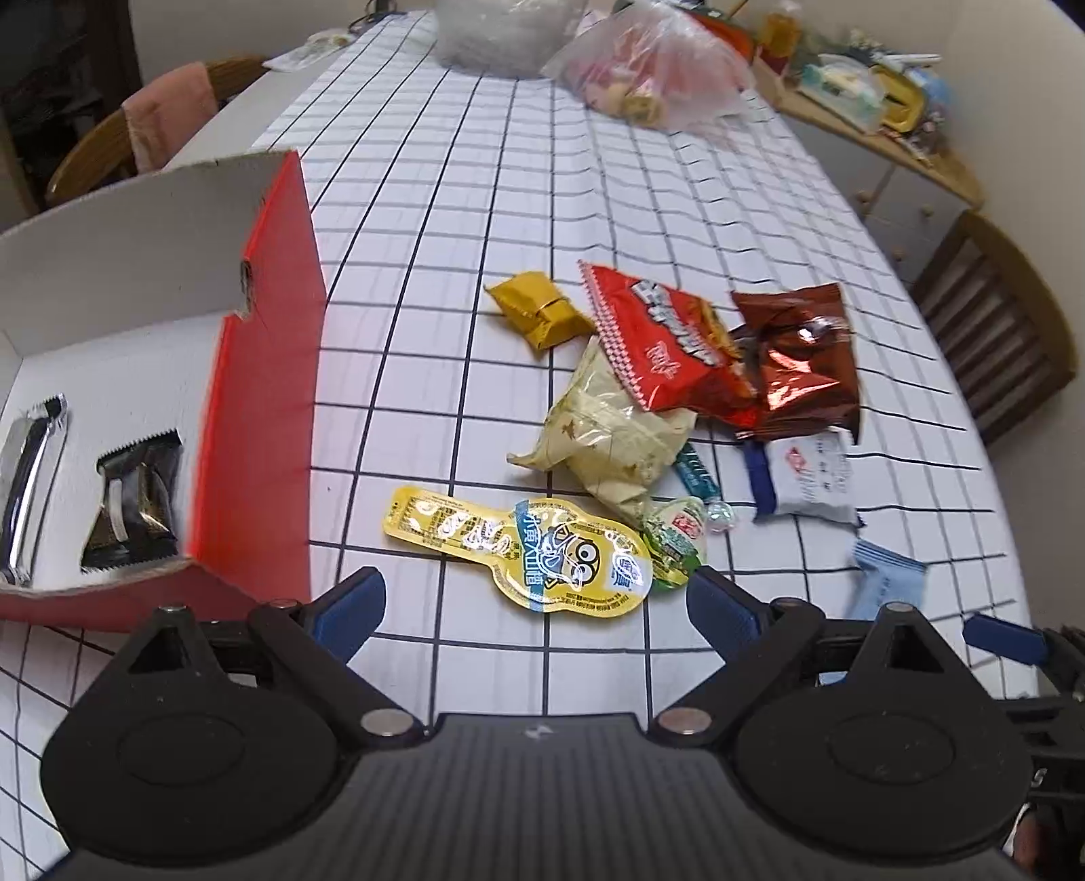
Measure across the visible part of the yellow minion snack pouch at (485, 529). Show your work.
Real size ≈ 12.3 cm
Endpoints: (394, 493), (646, 595)
Size in the image = sqrt((646 - 394)^2 + (595 - 493)^2) = 272 px
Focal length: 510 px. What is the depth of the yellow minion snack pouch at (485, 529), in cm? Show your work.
Depth = focal length * real size / size in the image = 510 * 12.3 / 272 = 23.1 cm
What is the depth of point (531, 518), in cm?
22.7
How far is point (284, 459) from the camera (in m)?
0.192
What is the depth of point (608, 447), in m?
0.218
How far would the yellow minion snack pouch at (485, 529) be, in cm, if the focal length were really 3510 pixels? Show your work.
Depth = focal length * real size / size in the image = 3510 * 12.3 / 272 = 158.7 cm
